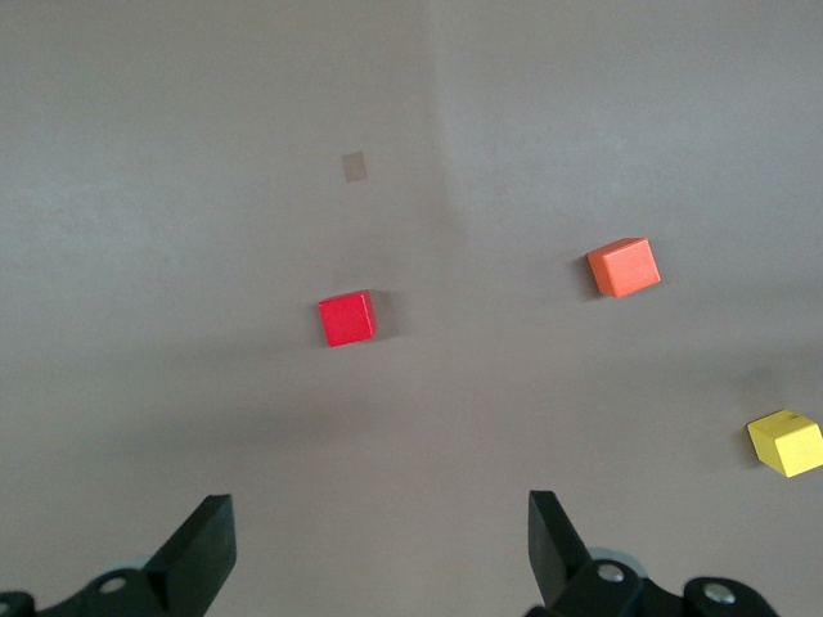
[request] Estimate the red block at (347, 315)'s real width, not how big it looks in the image.
Options: 53 mm | 26 mm
[reply] 53 mm
